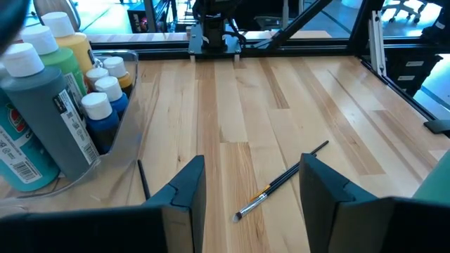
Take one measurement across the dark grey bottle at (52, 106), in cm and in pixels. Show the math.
Real size ≈ 4.8 cm
Edge pixels: (28, 124), (68, 95)
Apparent size = √((68 − 28)² + (124 − 95)²) = 49 px
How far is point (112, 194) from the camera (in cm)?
27.7
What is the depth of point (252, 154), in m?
0.325
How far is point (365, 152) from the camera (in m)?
0.330
